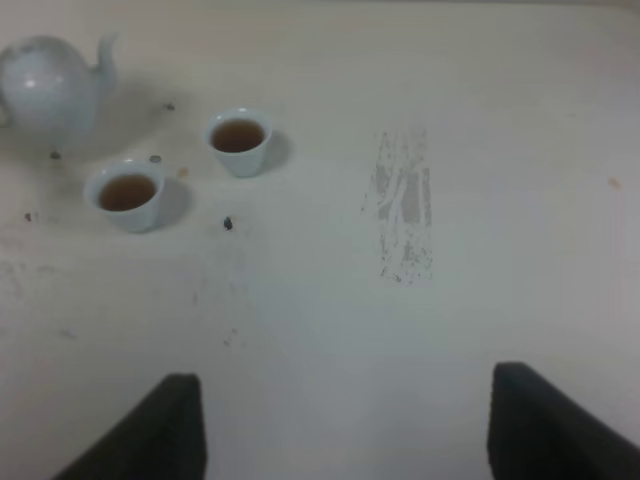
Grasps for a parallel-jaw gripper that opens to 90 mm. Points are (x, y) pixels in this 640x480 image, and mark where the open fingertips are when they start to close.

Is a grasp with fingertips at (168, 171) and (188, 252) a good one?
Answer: No

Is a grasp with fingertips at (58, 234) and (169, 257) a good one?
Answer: No

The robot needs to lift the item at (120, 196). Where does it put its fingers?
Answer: [[81, 226], [183, 194]]

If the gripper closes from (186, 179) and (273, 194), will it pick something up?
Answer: No

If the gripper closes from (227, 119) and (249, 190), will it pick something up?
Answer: Yes

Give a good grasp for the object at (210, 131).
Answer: [[193, 157], [286, 147]]

